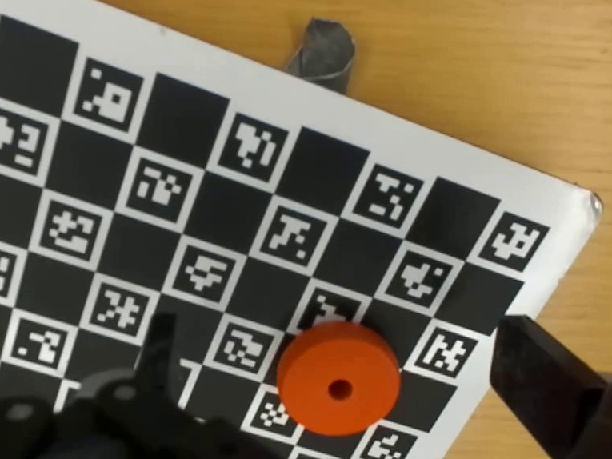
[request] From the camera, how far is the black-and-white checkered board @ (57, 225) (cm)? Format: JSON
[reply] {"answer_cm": 15.8}
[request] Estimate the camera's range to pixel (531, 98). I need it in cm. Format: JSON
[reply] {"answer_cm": 18.4}
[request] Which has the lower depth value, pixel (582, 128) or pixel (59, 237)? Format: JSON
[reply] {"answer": "pixel (59, 237)"}
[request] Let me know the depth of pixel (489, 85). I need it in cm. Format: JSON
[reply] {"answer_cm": 18.1}
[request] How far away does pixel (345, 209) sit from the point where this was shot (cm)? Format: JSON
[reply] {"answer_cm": 16.7}
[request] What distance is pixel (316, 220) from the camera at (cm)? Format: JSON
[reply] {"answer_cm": 16.7}
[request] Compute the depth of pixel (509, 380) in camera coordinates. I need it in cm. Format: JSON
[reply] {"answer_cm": 15.7}
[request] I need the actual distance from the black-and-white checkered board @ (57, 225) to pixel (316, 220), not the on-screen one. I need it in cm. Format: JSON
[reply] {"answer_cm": 7.3}
